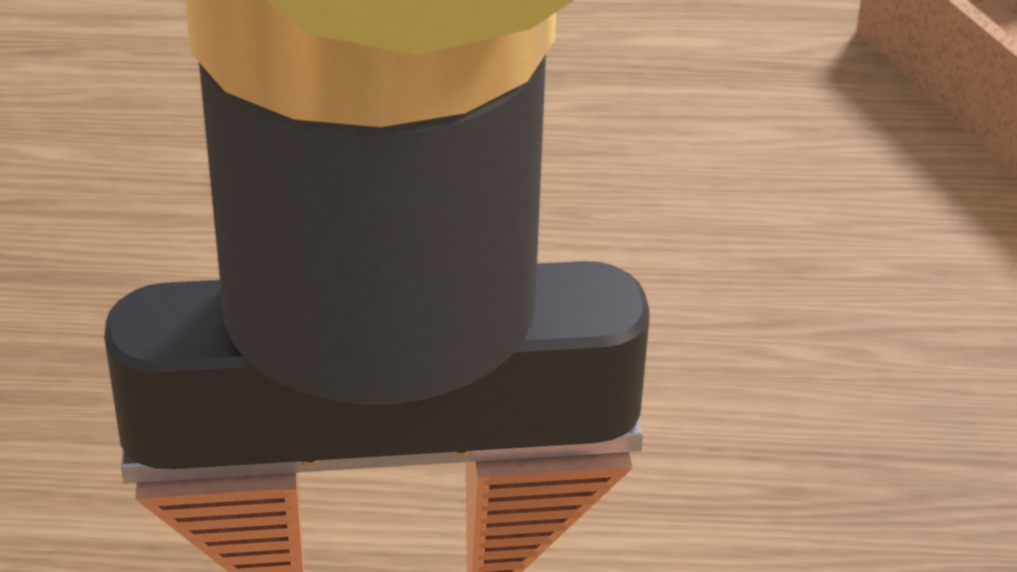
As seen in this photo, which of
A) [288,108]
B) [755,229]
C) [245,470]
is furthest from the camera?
[755,229]

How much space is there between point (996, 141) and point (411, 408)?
0.807 metres

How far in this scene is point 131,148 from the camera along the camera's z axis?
114.3cm

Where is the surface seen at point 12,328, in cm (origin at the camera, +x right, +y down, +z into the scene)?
(-27.7, 2.4, 101.9)

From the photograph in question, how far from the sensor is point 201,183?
1.116m

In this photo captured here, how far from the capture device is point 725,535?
0.905m

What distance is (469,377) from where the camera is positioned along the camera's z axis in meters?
0.375

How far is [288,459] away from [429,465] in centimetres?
53.9

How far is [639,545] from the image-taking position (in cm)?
90.0

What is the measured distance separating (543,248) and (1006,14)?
1.321 feet

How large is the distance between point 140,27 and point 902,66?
514mm

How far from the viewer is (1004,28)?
1.237m

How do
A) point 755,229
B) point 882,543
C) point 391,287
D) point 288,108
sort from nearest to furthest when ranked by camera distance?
point 288,108 → point 391,287 → point 882,543 → point 755,229

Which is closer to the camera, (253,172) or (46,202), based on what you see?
(253,172)

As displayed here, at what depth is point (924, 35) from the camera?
1167 millimetres

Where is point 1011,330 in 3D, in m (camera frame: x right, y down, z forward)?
(0.280, 0.025, 1.017)

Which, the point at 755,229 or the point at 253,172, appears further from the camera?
the point at 755,229

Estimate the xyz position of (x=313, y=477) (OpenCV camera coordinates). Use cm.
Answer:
(-10.0, 9.8, 93.4)

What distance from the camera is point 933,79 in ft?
3.844

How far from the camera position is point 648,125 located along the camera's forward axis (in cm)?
116.0

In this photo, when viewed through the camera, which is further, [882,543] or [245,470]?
[882,543]

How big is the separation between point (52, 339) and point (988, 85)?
58.0 cm

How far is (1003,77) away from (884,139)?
8.5cm
